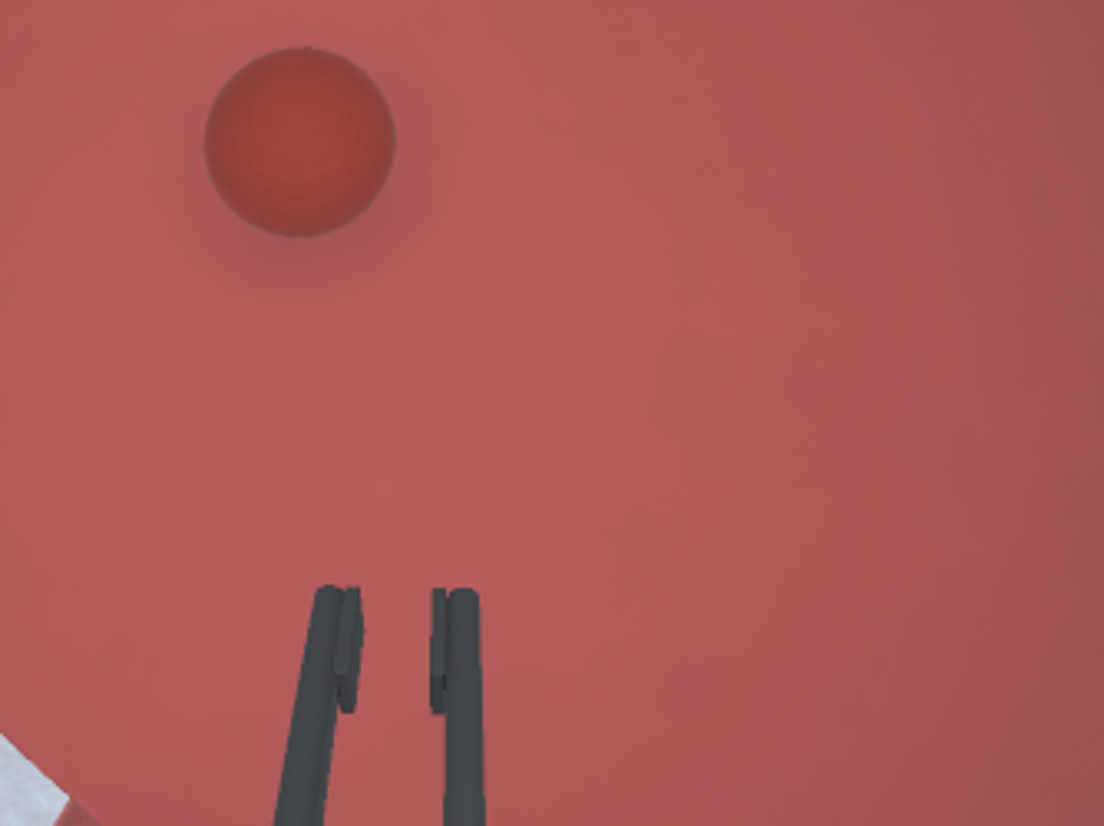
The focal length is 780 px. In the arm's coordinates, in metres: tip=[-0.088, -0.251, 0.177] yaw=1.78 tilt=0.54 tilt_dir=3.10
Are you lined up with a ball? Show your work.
Ball: at (299, 143)
Where the gripper would land: (365, 472)
Offset right in the image ≈ -0.024 m
Offset up in the image ≈ 0.112 m
Image right, in the arm's axes = (cos(yaw), sin(yaw)) = (cos(1.78), sin(1.78)) = (-0.208, 0.978)
Image up, in the arm's axes = (-sin(yaw), cos(yaw)) = (-0.978, -0.208)
Move = offset right × image right + offset up × image up = -0.024 × (-0.208, 0.978) + 0.112 × (-0.978, -0.208) = (-0.105, -0.047) m
Target = tip + move = (-0.088, -0.251) + (-0.105, -0.047) = (-0.193, -0.298) m
Distance to move = √((-0.105)² + (-0.047)²) = 0.115 m
Lined up (within 0.02 m)? 0.115 ≥ 0.02, so no
